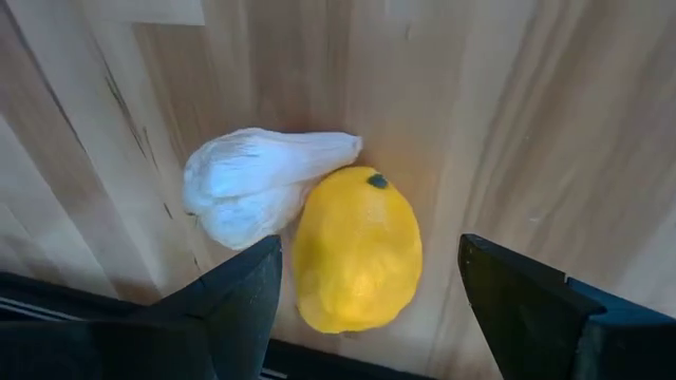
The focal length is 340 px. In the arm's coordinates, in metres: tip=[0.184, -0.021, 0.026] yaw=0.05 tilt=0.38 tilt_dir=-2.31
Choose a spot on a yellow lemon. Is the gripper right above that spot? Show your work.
Yellow lemon: at (357, 247)
Going straight down, the gripper lands at: (377, 249)
Offset right in the image: about -0.006 m
Offset up in the image: about 0.000 m
Image right, in the arm's axes = (cos(yaw), sin(yaw)) = (cos(0.05), sin(0.05)) = (0.999, 0.050)
Image up, in the arm's axes = (-sin(yaw), cos(yaw)) = (-0.050, 0.999)
Move = offset right * image right + offset up * image up = -0.006 * (0.999, 0.050) + 0.000 * (-0.050, 0.999) = (-0.006, 0.000) m
New position = tip + move = (0.184, -0.021) + (-0.006, 0.000) = (0.178, -0.021) m
Length of the move = sqrt((-0.006)^2 + 0.000^2) = 0.006 m
Lined up (within 0.02 m)? 0.006 < 0.02, so yes
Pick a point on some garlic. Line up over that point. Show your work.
Garlic: at (255, 169)
Going straight down, the gripper lands at: (377, 249)
Offset right in the image: about -0.041 m
Offset up in the image: about 0.021 m
Image right, in the arm's axes = (cos(yaw), sin(yaw)) = (cos(0.05), sin(0.05)) = (0.999, 0.050)
Image up, in the arm's axes = (-sin(yaw), cos(yaw)) = (-0.050, 0.999)
Move = offset right * image right + offset up * image up = -0.041 * (0.999, 0.050) + 0.021 * (-0.050, 0.999) = (-0.042, 0.019) m
New position = tip + move = (0.184, -0.021) + (-0.042, 0.019) = (0.142, -0.002) m
Length of the move = sqrt((-0.042)^2 + 0.019^2) = 0.046 m
Lined up before moving (within 0.02 m)? 0.046 >= 0.02, so no
